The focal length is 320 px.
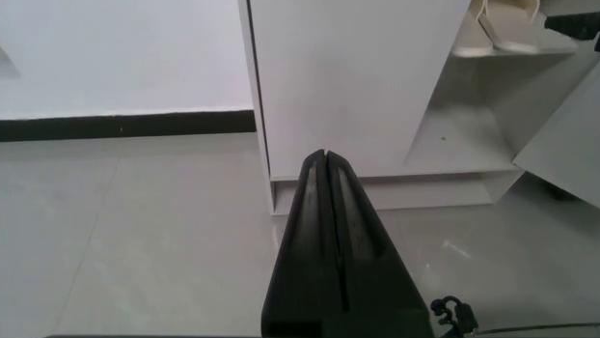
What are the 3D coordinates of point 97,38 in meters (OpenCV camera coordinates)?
(-0.357, -0.231, 0.551)

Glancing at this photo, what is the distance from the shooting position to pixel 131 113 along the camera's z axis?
0.67m

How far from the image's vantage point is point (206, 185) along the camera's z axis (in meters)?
0.65

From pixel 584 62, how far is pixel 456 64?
271mm

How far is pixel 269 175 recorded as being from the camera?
0.51m

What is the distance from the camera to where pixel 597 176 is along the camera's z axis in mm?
429

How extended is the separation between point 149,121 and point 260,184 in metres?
0.28

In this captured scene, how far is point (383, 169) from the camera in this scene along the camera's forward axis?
0.52 m

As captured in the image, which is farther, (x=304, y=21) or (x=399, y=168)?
(x=399, y=168)

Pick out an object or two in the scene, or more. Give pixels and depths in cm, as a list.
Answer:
- pale grey tiled floor (136, 239): 58.1 cm

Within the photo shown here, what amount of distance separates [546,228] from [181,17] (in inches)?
31.27

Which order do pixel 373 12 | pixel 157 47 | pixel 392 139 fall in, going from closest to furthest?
pixel 373 12
pixel 392 139
pixel 157 47

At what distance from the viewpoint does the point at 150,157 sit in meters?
0.69

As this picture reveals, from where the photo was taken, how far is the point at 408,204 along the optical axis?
2.085 ft

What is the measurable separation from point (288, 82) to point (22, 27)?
501 mm

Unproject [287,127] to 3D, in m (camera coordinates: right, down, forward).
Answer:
(-0.018, -0.056, 0.432)

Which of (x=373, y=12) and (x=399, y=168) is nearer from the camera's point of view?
(x=373, y=12)

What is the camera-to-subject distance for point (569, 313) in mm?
522
